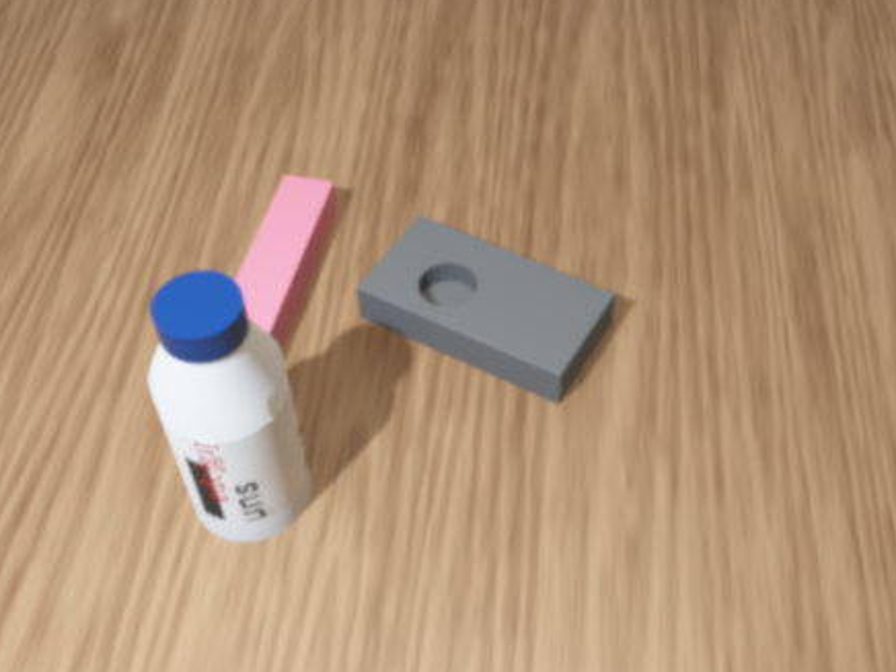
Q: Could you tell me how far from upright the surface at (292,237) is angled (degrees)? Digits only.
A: 90
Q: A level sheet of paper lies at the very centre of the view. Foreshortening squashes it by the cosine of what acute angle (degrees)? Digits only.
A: 40
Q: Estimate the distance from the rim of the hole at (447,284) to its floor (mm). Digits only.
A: 12
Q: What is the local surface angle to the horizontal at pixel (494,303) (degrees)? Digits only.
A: 0
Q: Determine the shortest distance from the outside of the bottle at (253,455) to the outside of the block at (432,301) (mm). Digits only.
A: 75
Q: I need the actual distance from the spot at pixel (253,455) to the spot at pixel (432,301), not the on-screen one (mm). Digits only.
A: 136
